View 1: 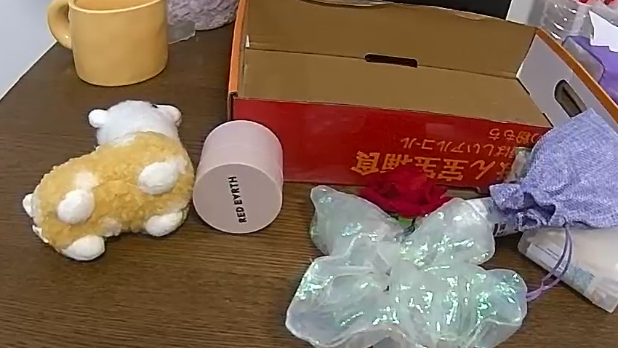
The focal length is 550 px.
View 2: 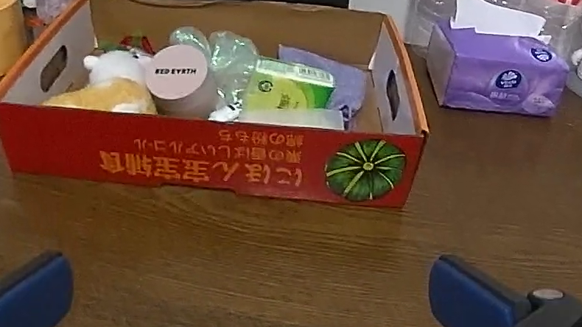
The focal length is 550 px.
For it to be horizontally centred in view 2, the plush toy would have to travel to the right.
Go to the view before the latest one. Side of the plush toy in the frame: left.
